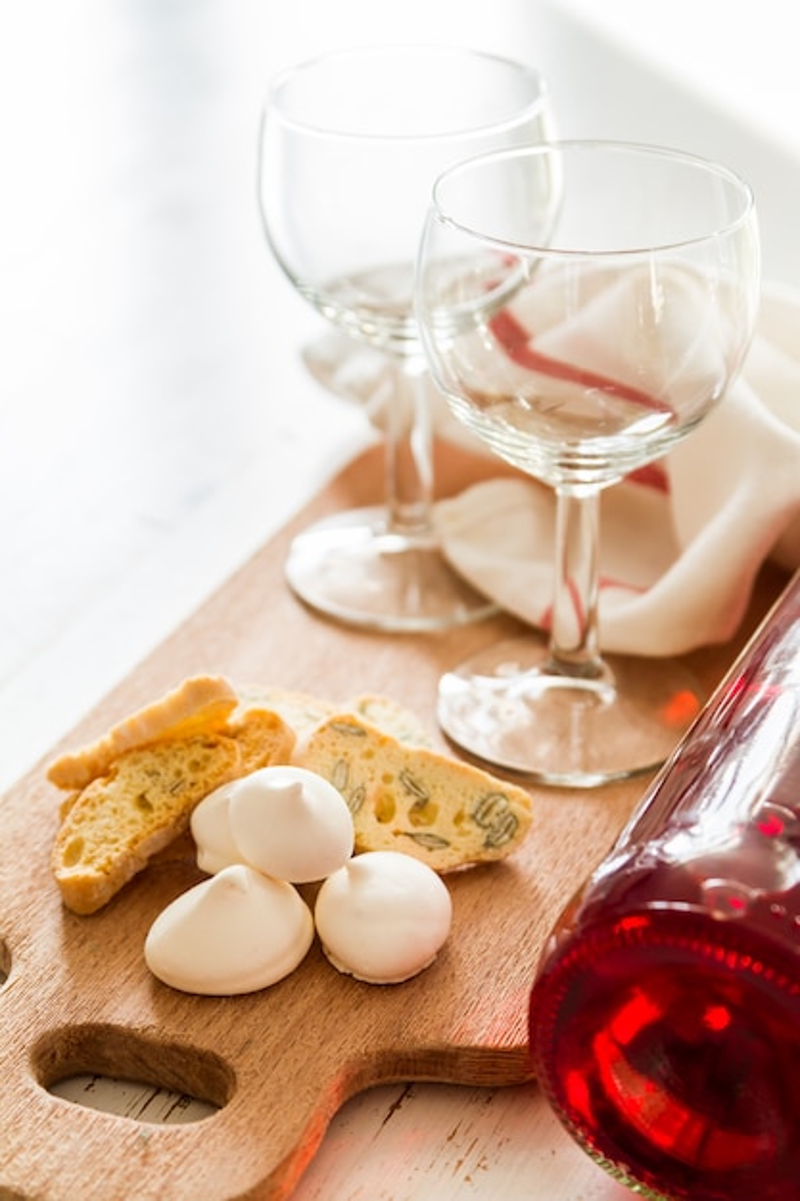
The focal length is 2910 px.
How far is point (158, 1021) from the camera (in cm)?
63.3
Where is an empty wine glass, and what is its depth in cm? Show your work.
Pixel: (584, 407)
Edge pixels: (561, 781), (595, 142)
Apparent size = √((595 - 561)² + (781 - 142)²) = 640 px
Real size ≈ 15.4 cm
Depth = focal length · real size / apparent size = 2910 · 15.4 / 640 = 70.0 cm
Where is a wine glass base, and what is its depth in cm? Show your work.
Pixel: (566, 714)
Edge pixels: (438, 706), (691, 720)
Apparent size = √((691 - 438)² + (720 - 706)²) = 253 px
Real size ≈ 6.5 cm
Depth = focal length · real size / apparent size = 2910 · 6.5 / 253 = 74.8 cm
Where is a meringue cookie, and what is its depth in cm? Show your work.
Pixel: (231, 935)
Edge pixels: (144, 958), (309, 912)
Apparent size = √((309 - 144)² + (958 - 912)²) = 171 px
Real size ≈ 3.8 cm
Depth = focal length · real size / apparent size = 2910 · 3.8 / 171 = 64.7 cm
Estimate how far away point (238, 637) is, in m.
0.790
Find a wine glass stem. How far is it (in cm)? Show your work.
Pixel: (576, 586)
Edge pixels: (576, 676), (578, 488)
Apparent size = √((578 - 576)² + (676 - 488)²) = 188 px
Real size ≈ 4.8 cm
Depth = focal length · real size / apparent size = 2910 · 4.8 / 188 = 74.3 cm
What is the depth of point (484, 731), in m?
0.744
